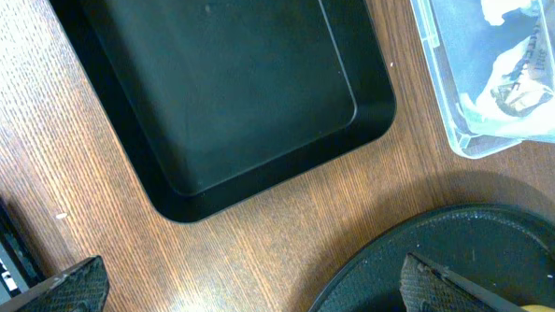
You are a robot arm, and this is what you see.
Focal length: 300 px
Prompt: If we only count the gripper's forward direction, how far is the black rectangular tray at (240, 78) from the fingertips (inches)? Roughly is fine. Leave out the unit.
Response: 7

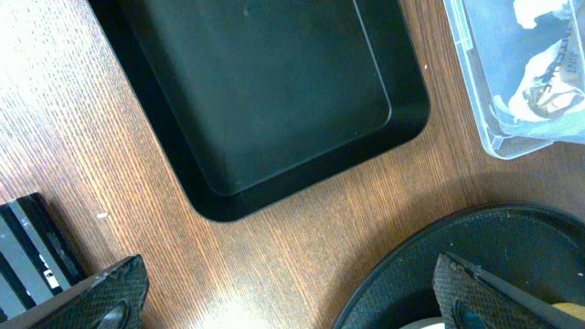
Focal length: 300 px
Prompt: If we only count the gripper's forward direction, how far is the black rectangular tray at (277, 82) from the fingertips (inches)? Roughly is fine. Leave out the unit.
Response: 7

